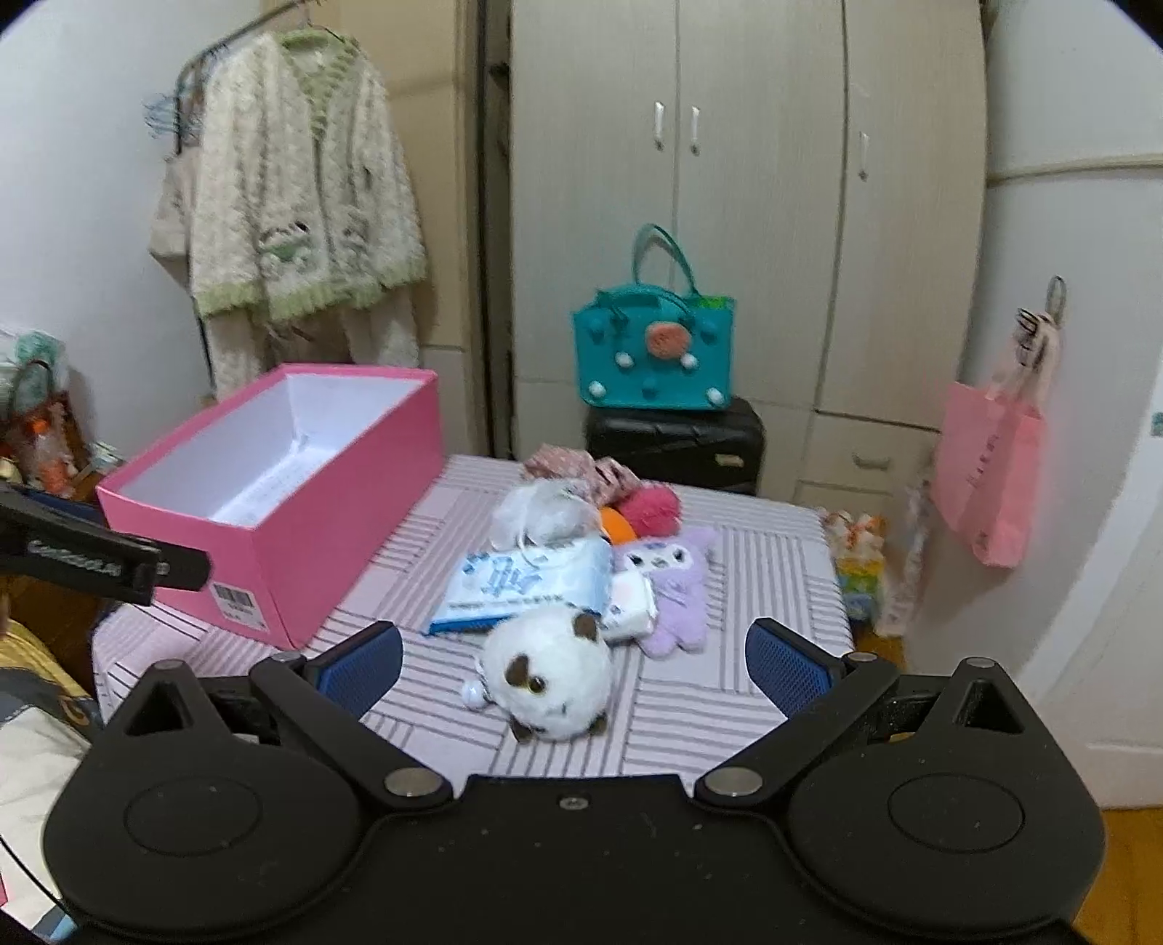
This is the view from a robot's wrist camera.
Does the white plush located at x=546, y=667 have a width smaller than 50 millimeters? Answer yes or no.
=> No.
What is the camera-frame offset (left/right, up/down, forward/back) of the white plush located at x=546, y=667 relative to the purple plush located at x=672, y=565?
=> Left 83 millimeters, down 37 millimeters, back 117 millimeters.
